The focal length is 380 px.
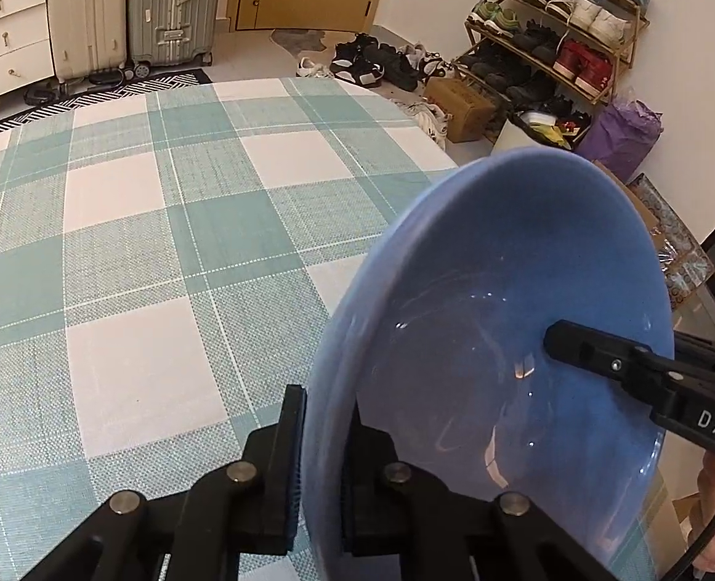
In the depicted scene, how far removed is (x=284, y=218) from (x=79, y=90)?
5.747 ft

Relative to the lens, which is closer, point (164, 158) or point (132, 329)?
point (132, 329)

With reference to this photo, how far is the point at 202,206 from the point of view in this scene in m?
0.283

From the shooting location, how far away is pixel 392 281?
0.077 meters

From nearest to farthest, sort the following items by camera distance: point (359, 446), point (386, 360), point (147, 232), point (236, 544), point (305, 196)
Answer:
point (236, 544) < point (359, 446) < point (386, 360) < point (147, 232) < point (305, 196)

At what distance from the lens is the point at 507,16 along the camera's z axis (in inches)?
54.66

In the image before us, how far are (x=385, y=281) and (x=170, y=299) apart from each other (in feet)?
0.657

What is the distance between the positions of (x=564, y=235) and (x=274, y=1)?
8.693 feet

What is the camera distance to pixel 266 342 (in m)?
0.233

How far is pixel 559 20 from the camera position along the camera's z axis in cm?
114.2

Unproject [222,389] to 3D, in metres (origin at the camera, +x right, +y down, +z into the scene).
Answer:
(-0.079, 0.058, 0.207)

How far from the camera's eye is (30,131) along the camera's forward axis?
10.83 inches

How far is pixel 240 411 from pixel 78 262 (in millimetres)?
164

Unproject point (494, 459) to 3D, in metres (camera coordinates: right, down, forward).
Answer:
(0.063, 0.075, 0.150)

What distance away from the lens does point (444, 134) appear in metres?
1.504

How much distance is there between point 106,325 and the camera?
205mm

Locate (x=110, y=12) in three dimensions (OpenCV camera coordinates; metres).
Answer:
(-1.003, -1.209, 1.012)

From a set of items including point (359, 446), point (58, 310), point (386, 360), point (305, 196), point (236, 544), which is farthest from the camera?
point (305, 196)

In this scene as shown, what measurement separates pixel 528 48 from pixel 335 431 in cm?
194.7

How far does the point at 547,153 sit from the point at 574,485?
147 millimetres

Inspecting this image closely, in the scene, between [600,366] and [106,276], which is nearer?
[600,366]

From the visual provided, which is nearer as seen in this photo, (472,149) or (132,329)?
(132,329)

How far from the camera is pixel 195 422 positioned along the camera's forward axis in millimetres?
191
